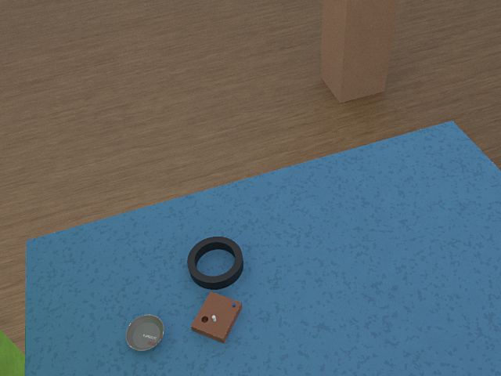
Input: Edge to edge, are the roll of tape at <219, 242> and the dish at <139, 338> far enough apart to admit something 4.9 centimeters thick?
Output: Yep
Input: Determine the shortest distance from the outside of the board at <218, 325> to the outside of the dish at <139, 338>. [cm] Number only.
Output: 4.5
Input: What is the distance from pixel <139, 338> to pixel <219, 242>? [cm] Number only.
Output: 22.3
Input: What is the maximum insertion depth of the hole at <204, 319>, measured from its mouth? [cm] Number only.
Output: 1.2
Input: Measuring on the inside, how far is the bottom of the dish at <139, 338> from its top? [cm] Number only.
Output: 1.1
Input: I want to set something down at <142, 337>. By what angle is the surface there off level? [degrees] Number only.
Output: 0
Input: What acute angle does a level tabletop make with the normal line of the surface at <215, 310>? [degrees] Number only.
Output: 90
